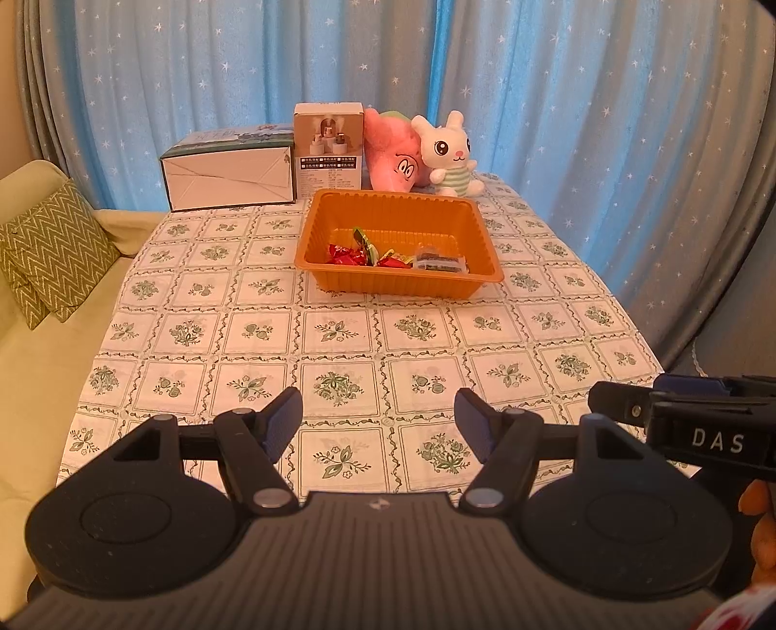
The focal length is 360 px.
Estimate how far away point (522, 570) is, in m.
0.041
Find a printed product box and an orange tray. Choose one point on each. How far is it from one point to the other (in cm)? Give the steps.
Printed product box: at (327, 130), depth ≈ 63.0 cm
Orange tray: at (405, 222), depth ≈ 61.7 cm
Difference in the image plane ≈ 23.9 cm
Depth difference = 63.0 - 61.7 = 1.3 cm
Straight-line distance = √(difference in the image plane² + depth difference²) = √(23.9² + 1.3²) = 23.9 cm
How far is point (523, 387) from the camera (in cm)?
40.3
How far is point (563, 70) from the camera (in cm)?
71.3
